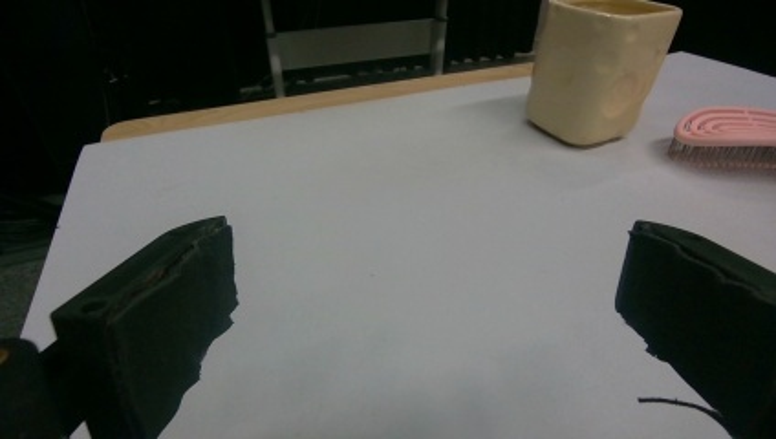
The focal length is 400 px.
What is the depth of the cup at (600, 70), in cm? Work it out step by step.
Actual span ≈ 10.0 cm
Edges: (535, 58), (654, 81)
Span in pixels = √((654 - 535)² + (81 - 58)²) = 121 px
Distance = focal length × actual span / span in pixels = 400 × 10.0 / 121 = 33.1 cm
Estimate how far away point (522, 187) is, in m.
0.311
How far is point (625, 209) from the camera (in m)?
0.290
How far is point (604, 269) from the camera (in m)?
0.242
